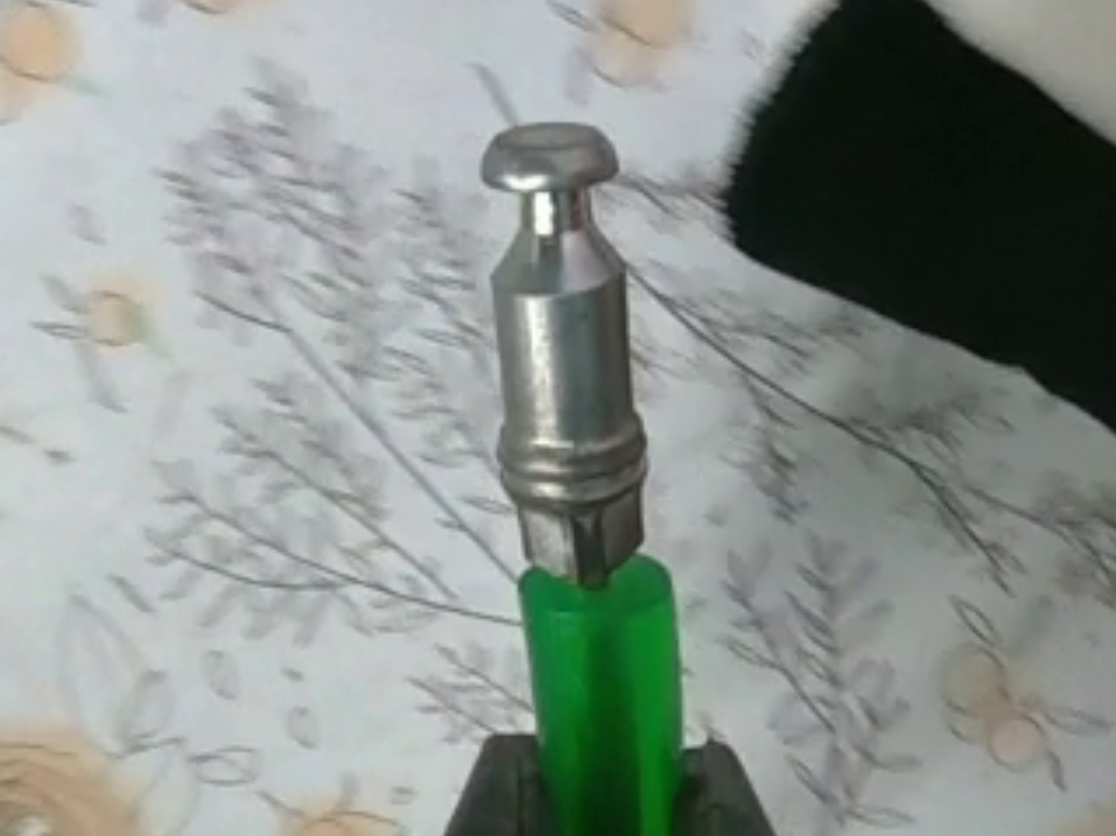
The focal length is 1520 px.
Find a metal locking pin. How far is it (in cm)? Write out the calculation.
Location: (561, 362)
Endpoints: (552, 123), (580, 580)
Apparent span = √((580 − 552)² + (580 − 123)²) = 458 px
True span ≈ 3.4 cm
Depth = focal length × true span / apparent span = 1520 × 3.4 / 458 = 11.3 cm
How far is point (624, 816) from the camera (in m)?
0.12
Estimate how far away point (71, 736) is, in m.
0.24
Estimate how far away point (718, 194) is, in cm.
21.3
